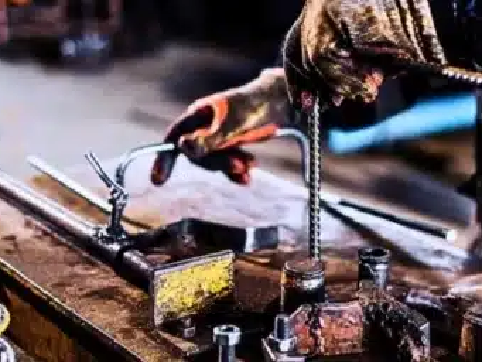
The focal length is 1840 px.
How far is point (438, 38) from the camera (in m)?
1.692
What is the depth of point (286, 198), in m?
2.160
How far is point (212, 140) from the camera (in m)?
2.140
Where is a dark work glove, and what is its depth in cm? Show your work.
Location: (226, 127)
Endpoints: (151, 178), (284, 89)
Span in the image = √((284 − 151)² + (178 − 89)²) = 160 px
Actual span ≈ 18.9 cm
Distance from the camera = focal length × actual span ÷ span in the image = 1840 × 18.9 ÷ 160 = 217.3 cm
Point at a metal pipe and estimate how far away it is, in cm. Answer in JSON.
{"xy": [55, 214], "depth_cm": 197.7}
